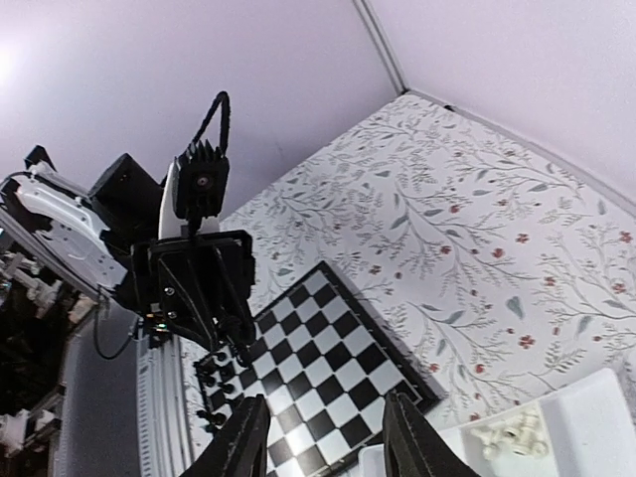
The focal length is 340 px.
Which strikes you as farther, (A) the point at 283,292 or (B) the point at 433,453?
(A) the point at 283,292

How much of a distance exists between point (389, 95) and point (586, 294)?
0.69 meters

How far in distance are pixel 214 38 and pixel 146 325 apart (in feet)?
2.11

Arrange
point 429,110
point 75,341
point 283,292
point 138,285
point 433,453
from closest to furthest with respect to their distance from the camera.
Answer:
point 433,453, point 138,285, point 283,292, point 429,110, point 75,341

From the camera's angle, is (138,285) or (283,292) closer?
(138,285)

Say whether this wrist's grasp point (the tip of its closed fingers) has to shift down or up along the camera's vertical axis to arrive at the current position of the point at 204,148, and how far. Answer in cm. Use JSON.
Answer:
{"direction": "up", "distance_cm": 11.0}

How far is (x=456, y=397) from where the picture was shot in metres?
0.32

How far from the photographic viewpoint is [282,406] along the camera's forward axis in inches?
15.46

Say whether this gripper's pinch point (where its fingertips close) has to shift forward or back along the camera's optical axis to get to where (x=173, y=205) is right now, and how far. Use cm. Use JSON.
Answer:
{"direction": "forward", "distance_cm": 14.2}

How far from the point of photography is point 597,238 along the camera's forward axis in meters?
0.33

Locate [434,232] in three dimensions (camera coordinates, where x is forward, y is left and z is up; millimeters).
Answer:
(472, -166, 6)

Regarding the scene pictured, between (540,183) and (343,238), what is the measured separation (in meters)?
0.33

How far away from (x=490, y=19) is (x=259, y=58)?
0.48 metres

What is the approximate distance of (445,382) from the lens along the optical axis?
1.093 feet

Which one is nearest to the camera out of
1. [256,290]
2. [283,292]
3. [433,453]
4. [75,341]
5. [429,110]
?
[433,453]

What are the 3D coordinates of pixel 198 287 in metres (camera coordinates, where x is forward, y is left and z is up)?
(0.215, 0.081, -0.034)

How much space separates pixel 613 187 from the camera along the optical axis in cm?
35.0

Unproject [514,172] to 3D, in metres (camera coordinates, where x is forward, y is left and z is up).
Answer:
(0.459, -0.300, 0.098)

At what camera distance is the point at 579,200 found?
36.9cm

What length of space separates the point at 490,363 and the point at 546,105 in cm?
37.5

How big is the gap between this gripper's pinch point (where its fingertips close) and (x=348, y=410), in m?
0.30

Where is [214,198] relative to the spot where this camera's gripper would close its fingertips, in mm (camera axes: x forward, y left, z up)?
(137, 76, 79)

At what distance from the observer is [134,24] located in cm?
53.2

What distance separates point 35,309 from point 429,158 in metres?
1.66

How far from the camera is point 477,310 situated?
1.202ft

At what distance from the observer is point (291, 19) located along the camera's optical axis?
644 mm

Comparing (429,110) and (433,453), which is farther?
(429,110)
